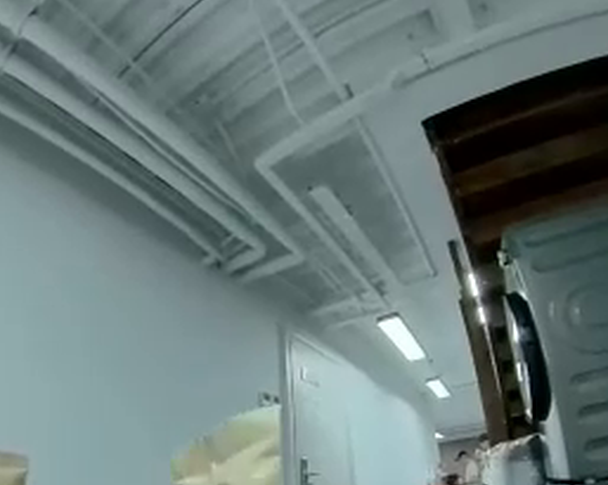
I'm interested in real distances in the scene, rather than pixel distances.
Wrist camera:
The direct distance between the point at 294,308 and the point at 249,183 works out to 3.7 ft.
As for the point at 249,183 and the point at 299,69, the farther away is the point at 249,183.
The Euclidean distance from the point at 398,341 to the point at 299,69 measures 8.3 ft.
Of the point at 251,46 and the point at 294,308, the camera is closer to the point at 251,46.
